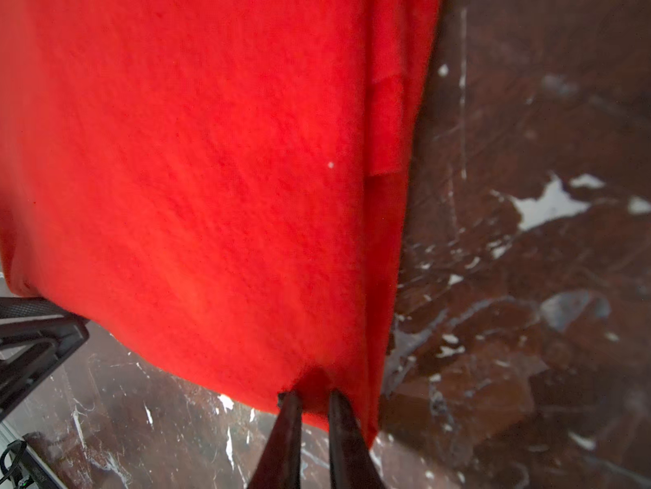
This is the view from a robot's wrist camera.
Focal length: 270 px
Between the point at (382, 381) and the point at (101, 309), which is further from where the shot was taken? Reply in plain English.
Comparing the point at (382, 381) and the point at (101, 309), the more distant object is the point at (101, 309).
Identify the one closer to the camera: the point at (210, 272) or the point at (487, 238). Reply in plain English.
The nearer to the camera, of the point at (210, 272) and the point at (487, 238), is the point at (487, 238).
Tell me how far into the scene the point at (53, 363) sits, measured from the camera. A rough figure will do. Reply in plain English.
Looking through the camera, the point at (53, 363) is about 15 centimetres away.
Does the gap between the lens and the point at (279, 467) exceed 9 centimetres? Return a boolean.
false
